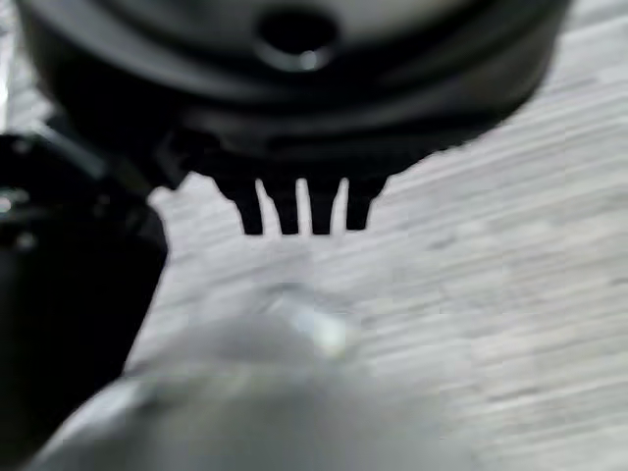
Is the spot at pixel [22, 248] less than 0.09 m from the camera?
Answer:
yes
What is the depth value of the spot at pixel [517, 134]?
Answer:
around 0.612 m
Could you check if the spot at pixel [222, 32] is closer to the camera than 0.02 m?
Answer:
no
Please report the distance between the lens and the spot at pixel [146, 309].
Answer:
around 0.069 m
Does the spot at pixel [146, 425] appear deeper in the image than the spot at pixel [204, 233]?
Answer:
no
